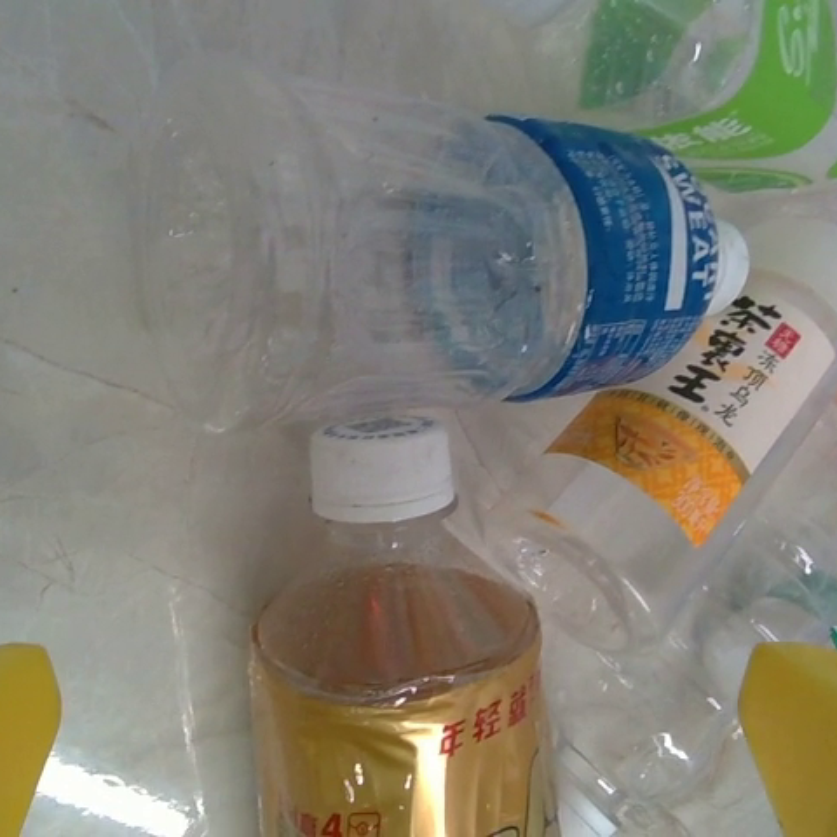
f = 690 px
Query: Is the gripper positioned left of the blue label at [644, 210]?
Result: Yes.
Query: The blue-labelled bottle doesn't move. Which way, right or left, does the blue label need to travel in the image to reach it?
Result: left
Query: Is it true that advancing the gripper 5.4cm would make its fingertips overshoot the blue label?
Result: No.
Query: If the gripper has to get away from the blue label, which way should it move vertically in the image, down or up?
Result: down
